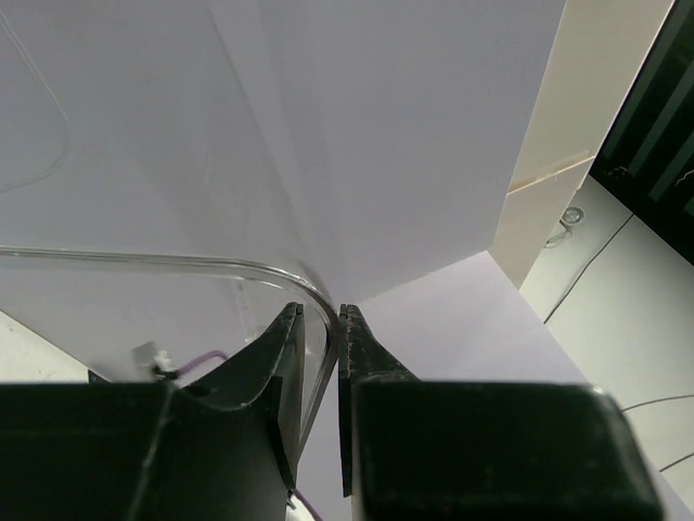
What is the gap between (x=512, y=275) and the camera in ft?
4.462

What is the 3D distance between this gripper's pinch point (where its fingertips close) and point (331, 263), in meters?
0.722

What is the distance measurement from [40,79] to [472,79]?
54.6 centimetres

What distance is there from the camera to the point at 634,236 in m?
1.942

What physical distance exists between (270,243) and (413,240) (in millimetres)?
322

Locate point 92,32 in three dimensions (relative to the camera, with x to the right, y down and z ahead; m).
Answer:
(-0.248, -0.234, 0.424)

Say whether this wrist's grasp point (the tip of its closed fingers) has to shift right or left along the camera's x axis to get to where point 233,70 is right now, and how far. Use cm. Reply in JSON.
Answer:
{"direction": "left", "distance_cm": 11.8}

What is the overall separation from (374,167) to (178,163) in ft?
0.999

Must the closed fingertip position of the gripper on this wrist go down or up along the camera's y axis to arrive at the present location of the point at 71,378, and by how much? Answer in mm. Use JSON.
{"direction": "down", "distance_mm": 189}

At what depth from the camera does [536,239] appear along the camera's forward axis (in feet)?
3.991

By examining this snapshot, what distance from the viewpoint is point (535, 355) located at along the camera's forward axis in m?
0.913

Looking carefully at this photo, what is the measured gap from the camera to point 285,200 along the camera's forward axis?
2.265 ft

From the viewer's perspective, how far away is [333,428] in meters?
0.897

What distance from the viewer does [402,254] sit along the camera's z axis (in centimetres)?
94.4

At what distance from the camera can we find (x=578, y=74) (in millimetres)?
745

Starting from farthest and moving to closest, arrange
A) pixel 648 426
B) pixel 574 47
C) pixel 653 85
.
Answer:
pixel 653 85, pixel 648 426, pixel 574 47

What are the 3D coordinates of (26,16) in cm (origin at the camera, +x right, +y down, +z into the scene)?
(-29.4, -23.3, 39.7)

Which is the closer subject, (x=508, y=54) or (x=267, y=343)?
(x=267, y=343)

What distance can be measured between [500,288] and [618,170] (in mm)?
1517

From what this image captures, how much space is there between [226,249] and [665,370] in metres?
1.762

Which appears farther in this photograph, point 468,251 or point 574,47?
point 468,251

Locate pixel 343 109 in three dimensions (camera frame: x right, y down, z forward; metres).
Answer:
(0.006, -0.215, 0.587)

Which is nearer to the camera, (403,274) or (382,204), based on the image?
(382,204)

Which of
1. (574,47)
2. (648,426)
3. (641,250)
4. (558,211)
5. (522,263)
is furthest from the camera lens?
(641,250)

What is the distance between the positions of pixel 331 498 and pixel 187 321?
0.450 m

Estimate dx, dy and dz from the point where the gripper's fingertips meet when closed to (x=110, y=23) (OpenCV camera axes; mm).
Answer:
(-225, -259, 274)

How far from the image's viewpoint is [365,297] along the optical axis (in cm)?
103.4
